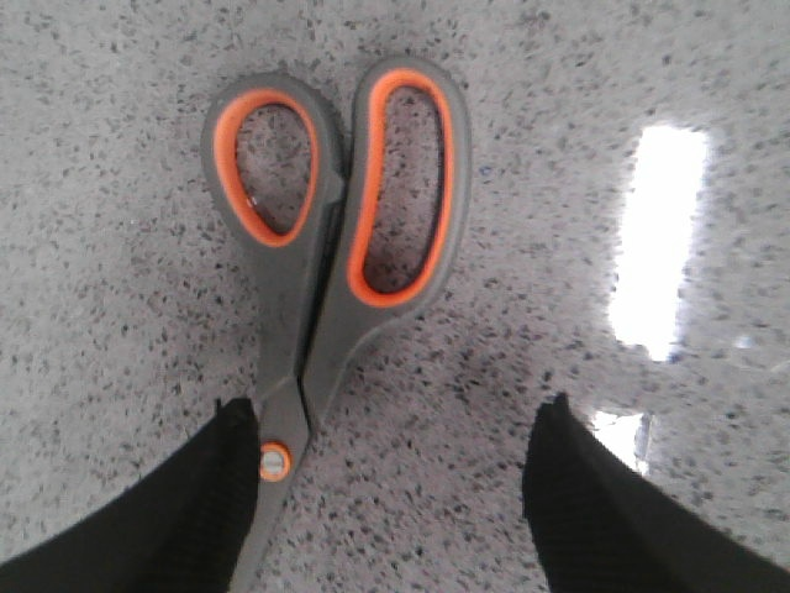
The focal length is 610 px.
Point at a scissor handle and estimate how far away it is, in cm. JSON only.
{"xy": [354, 309], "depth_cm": 17.2}
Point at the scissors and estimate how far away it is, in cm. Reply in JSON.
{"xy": [322, 308], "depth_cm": 17.5}
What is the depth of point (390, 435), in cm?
18.4
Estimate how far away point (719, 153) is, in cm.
16.4
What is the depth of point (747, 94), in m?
0.162
